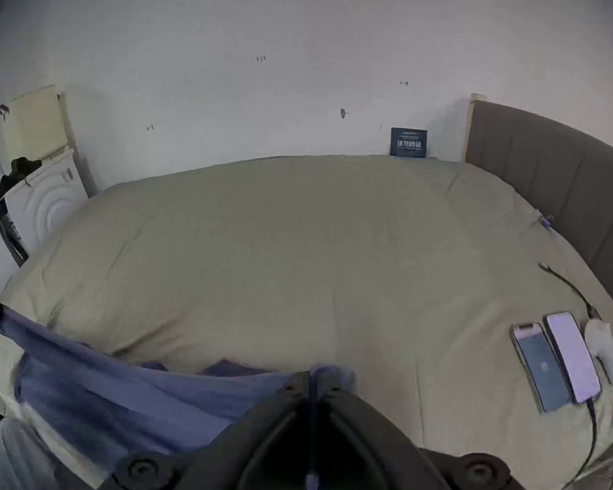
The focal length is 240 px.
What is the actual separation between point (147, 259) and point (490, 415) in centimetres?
65.1

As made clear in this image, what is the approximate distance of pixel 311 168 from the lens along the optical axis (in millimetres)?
851

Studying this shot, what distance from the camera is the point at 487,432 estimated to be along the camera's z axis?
157mm

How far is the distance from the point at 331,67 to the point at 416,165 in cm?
54.9

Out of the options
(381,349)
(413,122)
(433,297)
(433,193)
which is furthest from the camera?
(413,122)

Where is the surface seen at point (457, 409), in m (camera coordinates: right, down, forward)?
(0.170, 0.182, 0.190)

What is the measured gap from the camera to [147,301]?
358 mm

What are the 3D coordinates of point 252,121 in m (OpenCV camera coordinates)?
(-0.250, -0.570, 1.004)

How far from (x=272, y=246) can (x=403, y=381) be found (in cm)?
32.3

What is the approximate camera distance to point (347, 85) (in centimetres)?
88.9

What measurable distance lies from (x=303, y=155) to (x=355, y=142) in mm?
249

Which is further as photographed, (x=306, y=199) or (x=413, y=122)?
(x=413, y=122)

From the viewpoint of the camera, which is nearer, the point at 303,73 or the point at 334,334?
the point at 334,334

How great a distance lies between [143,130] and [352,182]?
115.1 centimetres

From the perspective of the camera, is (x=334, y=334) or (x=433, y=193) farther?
(x=433, y=193)

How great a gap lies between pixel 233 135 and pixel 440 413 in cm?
121.3

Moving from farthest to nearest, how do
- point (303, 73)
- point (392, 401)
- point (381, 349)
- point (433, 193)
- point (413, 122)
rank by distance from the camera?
point (413, 122)
point (303, 73)
point (433, 193)
point (381, 349)
point (392, 401)

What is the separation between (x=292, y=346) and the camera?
0.284m

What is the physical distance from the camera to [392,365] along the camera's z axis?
0.249 meters

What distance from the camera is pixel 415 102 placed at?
89.0 centimetres

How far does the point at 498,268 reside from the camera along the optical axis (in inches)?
13.65

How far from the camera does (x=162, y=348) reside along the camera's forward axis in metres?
0.284

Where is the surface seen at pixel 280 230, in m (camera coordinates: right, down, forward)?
(-0.054, -0.031, 0.496)
